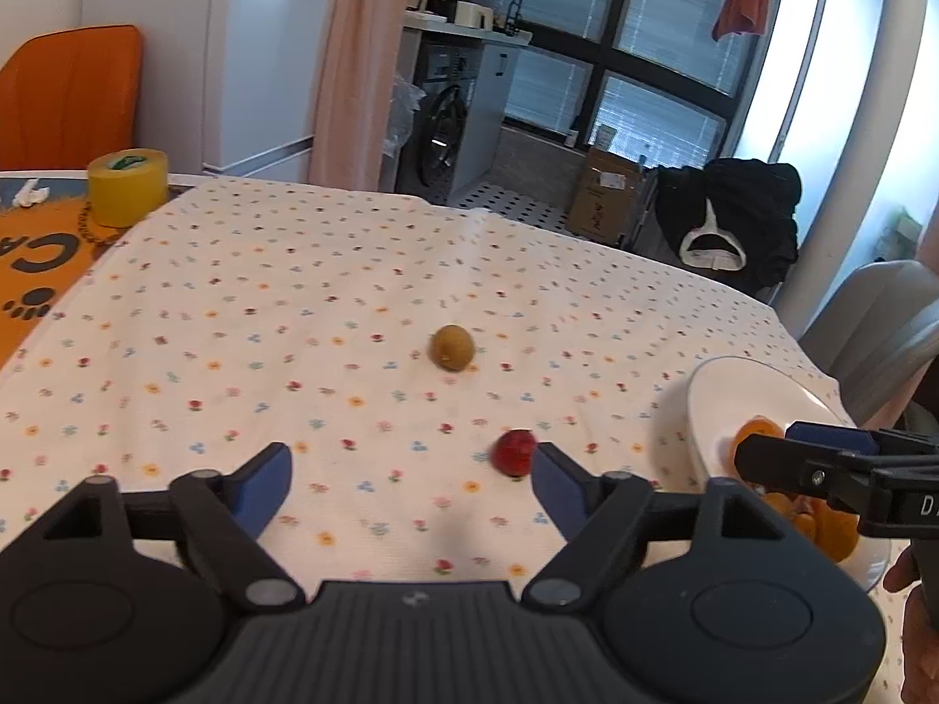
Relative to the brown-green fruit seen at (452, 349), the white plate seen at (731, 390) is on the right in the image.
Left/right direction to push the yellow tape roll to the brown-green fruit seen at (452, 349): right.
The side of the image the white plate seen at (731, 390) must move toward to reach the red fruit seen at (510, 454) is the left.
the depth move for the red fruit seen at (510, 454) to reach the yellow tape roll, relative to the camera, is farther
